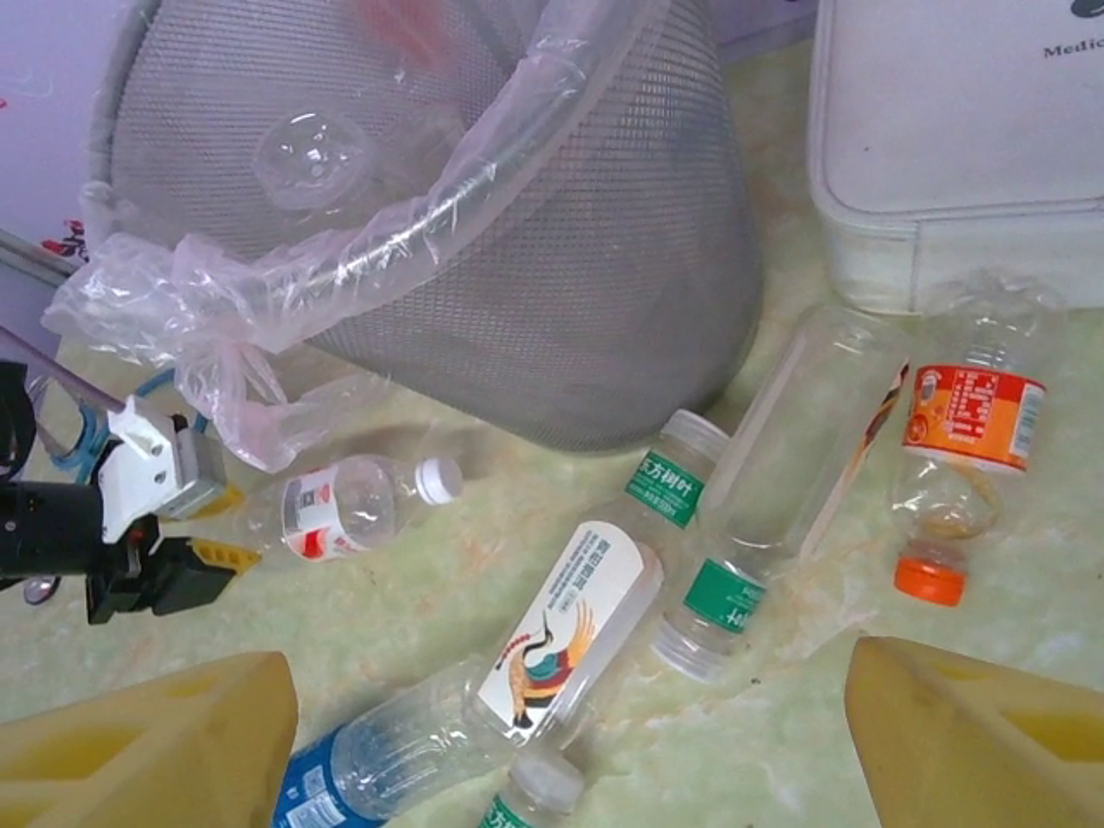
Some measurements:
**Question:** A gripper sweeps horizontally across the image from the left edge to the right edge. Which does it pass first, the orange-capped bottle at 965,433 or the bird-label bottle at 563,639?
**Answer:** the bird-label bottle

**Question:** After spinning the image a half circle, would the orange-capped bottle at 965,433 lie left or right of centre?
**Answer:** left

**Question:** Would shoving the white box at 958,156 leftward bring it closer to the middle of the picture?
**Answer:** yes

**Question:** A scanner reads this picture one horizontal line at a time, beginning with the bottom line. Which of the orange-capped bottle at 965,433 or the bird-label bottle at 563,639 does it reach first?
**Answer:** the bird-label bottle

